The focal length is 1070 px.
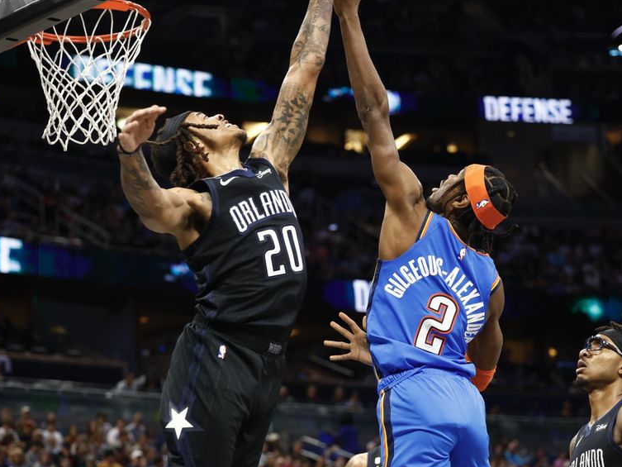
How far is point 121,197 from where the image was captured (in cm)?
2644

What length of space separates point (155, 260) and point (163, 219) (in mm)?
21139

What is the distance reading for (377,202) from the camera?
31.6 metres

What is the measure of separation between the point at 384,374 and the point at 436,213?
33.6 inches

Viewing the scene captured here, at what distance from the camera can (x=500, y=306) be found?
5.41 m

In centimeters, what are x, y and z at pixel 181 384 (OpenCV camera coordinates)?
(-54, 63, 447)

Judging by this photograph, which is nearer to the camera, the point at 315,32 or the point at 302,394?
the point at 315,32

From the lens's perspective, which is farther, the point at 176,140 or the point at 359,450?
the point at 359,450

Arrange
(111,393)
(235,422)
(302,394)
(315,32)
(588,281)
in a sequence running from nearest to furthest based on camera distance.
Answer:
(235,422)
(315,32)
(111,393)
(302,394)
(588,281)

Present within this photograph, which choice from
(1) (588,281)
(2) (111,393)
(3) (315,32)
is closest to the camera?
(3) (315,32)

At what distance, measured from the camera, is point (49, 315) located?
89.9 feet

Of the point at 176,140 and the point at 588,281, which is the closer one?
the point at 176,140

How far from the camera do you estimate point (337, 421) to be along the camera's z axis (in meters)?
18.1

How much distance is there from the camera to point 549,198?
33895 mm

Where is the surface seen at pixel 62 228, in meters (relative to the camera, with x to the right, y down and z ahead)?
(-5.73, -0.11, 24.53)

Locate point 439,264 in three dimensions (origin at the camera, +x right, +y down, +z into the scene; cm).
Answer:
(61, 15, 501)

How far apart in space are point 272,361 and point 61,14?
2.33 m

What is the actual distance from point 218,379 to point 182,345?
268mm

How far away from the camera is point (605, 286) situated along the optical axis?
2971 centimetres

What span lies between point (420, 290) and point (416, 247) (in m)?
0.20

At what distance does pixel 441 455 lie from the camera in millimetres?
4717

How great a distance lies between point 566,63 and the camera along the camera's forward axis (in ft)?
116

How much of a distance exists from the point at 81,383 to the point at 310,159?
1299 centimetres
